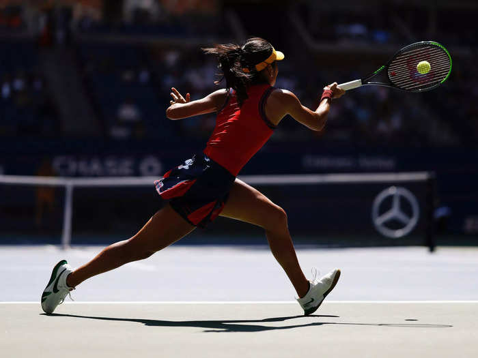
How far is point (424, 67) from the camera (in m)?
11.820
